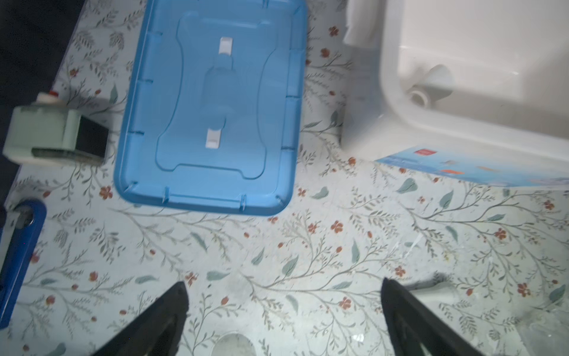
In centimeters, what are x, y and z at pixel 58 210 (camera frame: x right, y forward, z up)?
(-31.3, 27.5, -4.2)

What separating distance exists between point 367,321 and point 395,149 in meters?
0.218

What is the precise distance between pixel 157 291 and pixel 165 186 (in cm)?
13.2

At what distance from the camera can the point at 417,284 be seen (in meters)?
0.281

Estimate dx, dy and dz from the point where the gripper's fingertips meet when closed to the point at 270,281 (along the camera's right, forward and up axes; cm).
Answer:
(-1.9, 18.0, -8.2)

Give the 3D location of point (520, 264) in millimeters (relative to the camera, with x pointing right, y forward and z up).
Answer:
(342, 288, -117)

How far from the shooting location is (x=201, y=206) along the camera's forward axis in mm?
276

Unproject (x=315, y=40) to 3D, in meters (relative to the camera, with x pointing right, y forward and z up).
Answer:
(0.050, 0.324, 0.209)

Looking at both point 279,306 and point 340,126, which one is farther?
point 340,126

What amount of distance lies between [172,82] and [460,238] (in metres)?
0.477

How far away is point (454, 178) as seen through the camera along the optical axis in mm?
286

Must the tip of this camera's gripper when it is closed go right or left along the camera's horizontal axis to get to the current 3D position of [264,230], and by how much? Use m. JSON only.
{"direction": "left", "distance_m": 0.028}

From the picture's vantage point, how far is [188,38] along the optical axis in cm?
31.0

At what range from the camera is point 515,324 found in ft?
0.912

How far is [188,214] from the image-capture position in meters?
0.282

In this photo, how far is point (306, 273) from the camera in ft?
0.910

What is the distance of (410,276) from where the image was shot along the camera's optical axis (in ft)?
0.924

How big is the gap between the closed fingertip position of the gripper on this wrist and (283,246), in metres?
0.191

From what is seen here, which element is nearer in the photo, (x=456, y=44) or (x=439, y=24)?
(x=439, y=24)

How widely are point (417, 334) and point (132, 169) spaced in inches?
13.44

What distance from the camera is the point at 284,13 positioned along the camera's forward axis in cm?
32.2

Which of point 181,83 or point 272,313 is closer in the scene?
point 272,313

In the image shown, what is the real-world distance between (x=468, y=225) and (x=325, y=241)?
21.4cm

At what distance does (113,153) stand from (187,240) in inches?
6.32

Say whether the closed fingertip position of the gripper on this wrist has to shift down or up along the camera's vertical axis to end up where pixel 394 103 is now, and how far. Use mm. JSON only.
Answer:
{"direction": "up", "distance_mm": 96}
